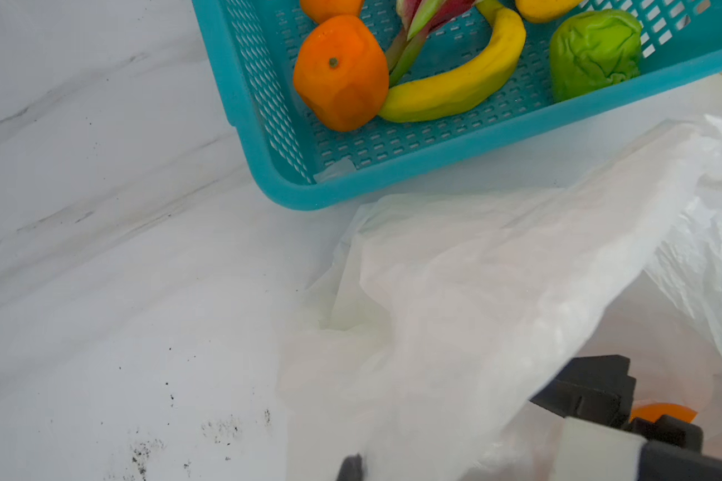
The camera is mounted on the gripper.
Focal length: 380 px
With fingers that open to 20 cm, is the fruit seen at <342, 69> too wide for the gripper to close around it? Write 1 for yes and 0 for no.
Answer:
0
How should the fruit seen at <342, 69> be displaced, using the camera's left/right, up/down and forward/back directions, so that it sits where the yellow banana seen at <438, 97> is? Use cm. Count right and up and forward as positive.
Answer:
[7.7, -0.7, 2.9]
